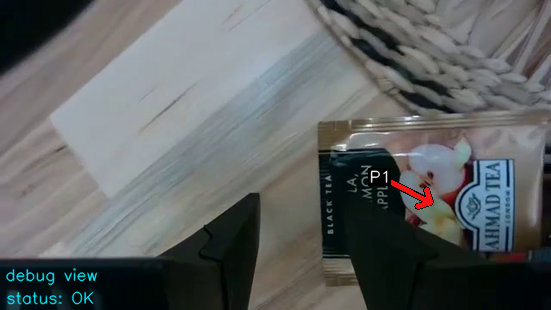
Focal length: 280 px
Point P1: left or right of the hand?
right
